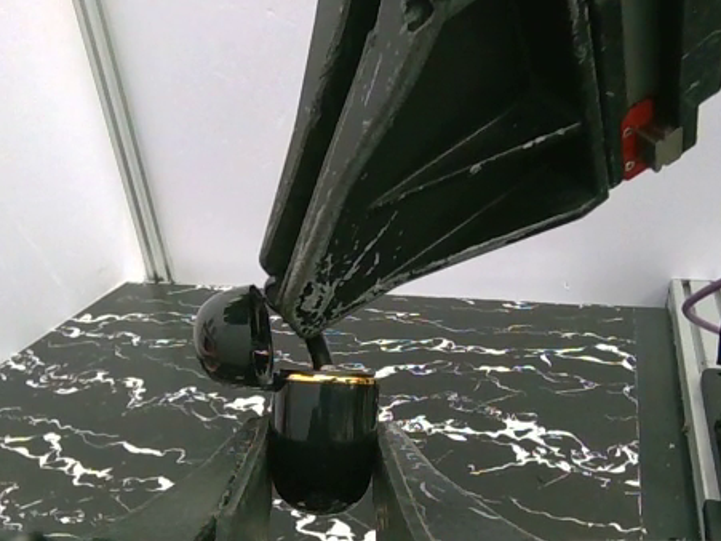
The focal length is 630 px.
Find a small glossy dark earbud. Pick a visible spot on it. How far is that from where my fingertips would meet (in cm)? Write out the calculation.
Where the fingertips would meet: pixel (320, 439), depth ≈ 14.9 cm
Small glossy dark earbud: pixel (232, 320), depth ≈ 12.8 cm
Forward = object depth - fingertip depth = 12.8 - 14.9 = -2.1 cm
Right of the fingertips ≈ -1.8 cm
Down from the fingertips ≈ -2.7 cm
Total distance = √(forward² + right² + down²) = √((-2.1)² + (-1.8)² + (-2.7)²) = 3.9 cm
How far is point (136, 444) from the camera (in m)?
0.577
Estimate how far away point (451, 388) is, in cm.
59.4
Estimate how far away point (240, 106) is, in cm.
81.2
